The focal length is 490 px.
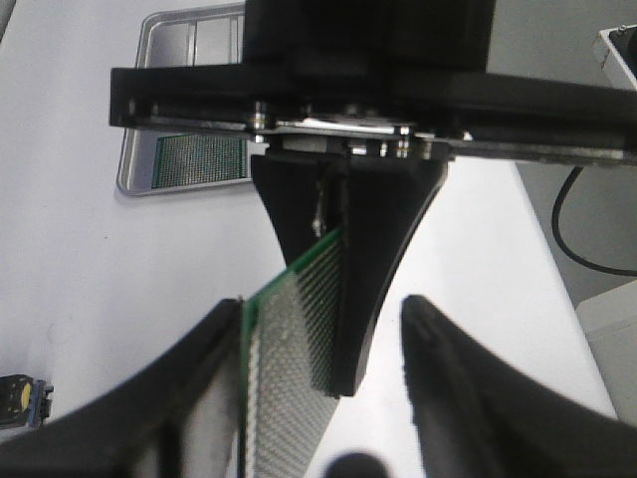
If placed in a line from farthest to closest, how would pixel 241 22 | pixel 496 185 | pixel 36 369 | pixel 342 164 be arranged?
pixel 241 22 → pixel 496 185 → pixel 36 369 → pixel 342 164

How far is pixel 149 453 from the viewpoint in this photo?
0.234ft

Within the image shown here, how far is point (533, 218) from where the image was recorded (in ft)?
1.207

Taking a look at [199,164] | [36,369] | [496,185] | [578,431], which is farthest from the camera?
[199,164]

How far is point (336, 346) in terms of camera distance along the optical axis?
0.144m

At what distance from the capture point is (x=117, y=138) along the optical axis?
433 millimetres

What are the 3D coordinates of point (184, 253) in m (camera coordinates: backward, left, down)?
(-0.372, 0.102, 0.026)

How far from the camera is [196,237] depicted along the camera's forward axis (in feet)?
1.242

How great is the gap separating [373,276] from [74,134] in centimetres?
39.2

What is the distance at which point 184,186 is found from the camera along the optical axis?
39.7 cm

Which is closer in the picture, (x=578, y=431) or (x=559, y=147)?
(x=578, y=431)

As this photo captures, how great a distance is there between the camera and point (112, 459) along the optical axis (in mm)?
64

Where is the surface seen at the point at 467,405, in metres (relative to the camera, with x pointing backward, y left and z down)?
(-0.081, -0.024, 0.030)

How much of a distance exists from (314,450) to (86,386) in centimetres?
23.5

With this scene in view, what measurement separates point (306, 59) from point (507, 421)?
87 millimetres

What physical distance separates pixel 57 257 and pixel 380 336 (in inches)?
9.81

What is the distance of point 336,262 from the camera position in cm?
13.2

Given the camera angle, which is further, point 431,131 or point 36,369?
point 36,369

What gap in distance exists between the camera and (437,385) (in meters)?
0.094

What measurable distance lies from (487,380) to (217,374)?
0.163 feet

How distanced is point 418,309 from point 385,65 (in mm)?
57

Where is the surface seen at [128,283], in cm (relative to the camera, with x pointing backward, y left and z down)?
(-36.1, 13.9, 4.7)

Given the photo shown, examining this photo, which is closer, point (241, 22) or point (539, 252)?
point (539, 252)
